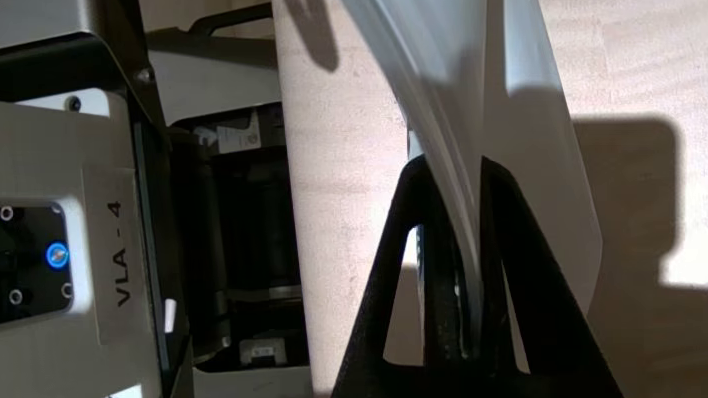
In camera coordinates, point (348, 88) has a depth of 0.24 m.
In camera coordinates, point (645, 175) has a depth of 0.21 m.
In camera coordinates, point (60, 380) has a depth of 0.33 m.
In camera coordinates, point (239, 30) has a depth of 0.88 m.
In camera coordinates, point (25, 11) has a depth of 0.40 m.
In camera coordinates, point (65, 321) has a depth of 0.34 m.
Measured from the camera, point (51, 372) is 0.32 m away.
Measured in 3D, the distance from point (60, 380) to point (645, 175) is 0.28 m.
